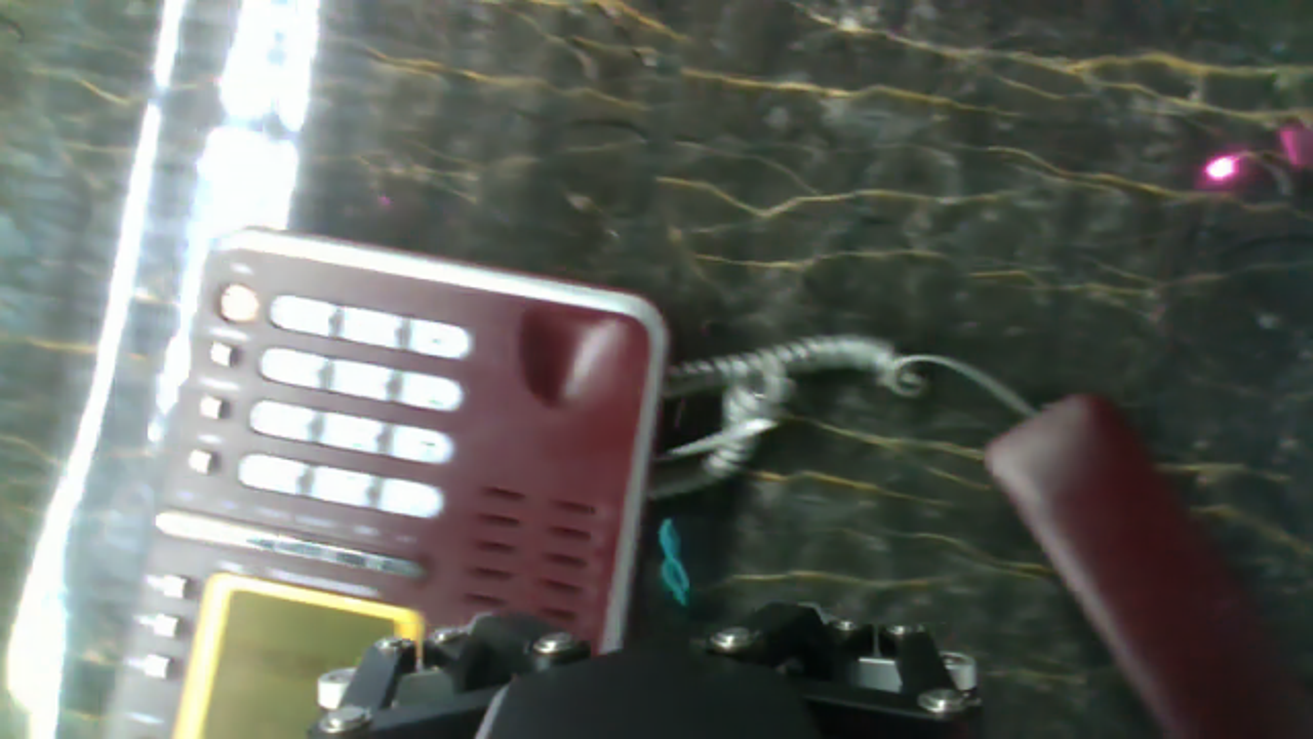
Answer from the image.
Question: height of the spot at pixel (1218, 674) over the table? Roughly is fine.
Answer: ~0.03 m

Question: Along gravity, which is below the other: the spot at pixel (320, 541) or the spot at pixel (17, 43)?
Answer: the spot at pixel (17, 43)

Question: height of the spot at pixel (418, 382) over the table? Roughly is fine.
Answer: ~0.05 m

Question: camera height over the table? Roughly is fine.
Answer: ~0.35 m

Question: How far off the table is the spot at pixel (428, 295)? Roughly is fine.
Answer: ~0.04 m

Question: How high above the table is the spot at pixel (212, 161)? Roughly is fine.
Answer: ~0.00 m

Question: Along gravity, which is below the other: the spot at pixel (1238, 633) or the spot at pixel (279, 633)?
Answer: the spot at pixel (1238, 633)

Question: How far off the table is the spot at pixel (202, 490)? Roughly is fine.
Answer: ~0.05 m

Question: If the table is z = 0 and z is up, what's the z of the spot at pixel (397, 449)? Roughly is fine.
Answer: ~0.05 m

